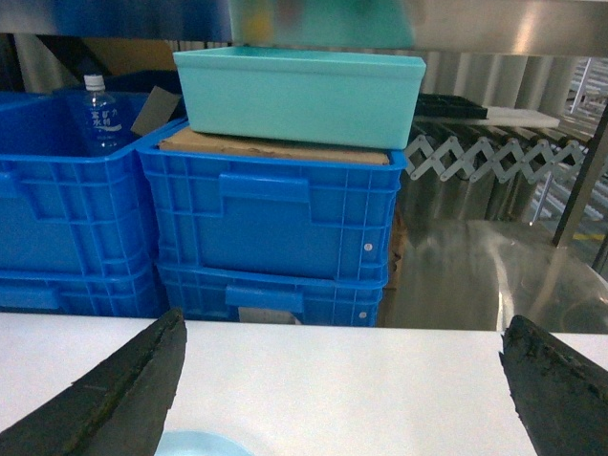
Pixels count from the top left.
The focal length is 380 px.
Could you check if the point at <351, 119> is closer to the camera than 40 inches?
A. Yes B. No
A.

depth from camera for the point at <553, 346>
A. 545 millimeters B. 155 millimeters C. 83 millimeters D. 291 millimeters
C.

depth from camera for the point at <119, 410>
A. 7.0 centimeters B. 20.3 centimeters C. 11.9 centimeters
A.

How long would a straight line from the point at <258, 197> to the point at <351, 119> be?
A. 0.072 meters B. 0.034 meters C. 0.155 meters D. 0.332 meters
C.

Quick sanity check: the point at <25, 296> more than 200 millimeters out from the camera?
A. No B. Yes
B.

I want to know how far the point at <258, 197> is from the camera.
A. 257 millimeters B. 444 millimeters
B.

